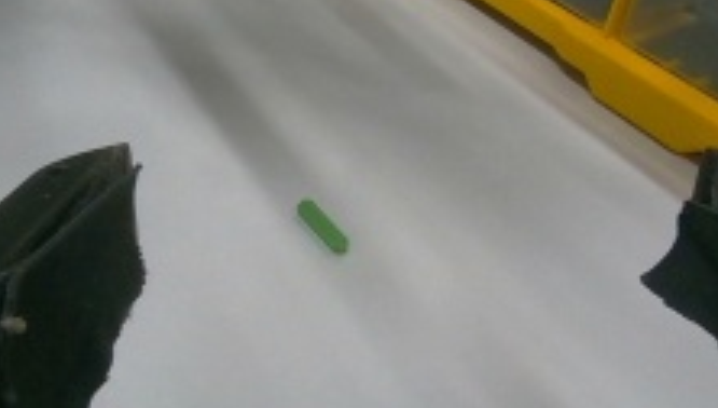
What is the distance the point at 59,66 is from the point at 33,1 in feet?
0.221

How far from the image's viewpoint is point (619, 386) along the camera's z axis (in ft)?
0.720

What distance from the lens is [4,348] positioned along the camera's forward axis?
2.60 inches

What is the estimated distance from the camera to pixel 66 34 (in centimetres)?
33.4

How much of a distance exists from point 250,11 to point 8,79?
12.7cm

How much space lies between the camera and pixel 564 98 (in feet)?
1.090

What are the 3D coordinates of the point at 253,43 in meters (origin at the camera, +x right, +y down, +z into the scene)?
(-0.052, -0.080, 0.342)

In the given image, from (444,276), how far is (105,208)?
0.173 m

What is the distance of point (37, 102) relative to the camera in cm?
29.3

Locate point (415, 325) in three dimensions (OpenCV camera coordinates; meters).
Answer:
(0.018, 0.038, 0.229)

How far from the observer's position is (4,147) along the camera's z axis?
0.889ft

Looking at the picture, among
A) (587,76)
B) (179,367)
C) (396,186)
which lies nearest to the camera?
(179,367)

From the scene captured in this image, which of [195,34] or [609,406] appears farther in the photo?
[195,34]

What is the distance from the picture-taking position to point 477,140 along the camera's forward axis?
0.302 meters

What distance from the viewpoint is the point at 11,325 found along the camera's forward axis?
0.217 ft

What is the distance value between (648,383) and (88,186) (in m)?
0.191

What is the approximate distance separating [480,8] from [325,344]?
0.799ft

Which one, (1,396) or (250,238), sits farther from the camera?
(250,238)

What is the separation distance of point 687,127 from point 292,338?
191 millimetres

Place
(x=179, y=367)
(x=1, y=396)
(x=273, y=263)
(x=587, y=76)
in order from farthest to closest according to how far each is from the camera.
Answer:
(x=587, y=76), (x=273, y=263), (x=179, y=367), (x=1, y=396)

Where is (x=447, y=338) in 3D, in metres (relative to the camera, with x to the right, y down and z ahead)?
(0.028, 0.042, 0.226)

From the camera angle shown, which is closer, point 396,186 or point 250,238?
point 250,238

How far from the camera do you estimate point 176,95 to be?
12.05 inches
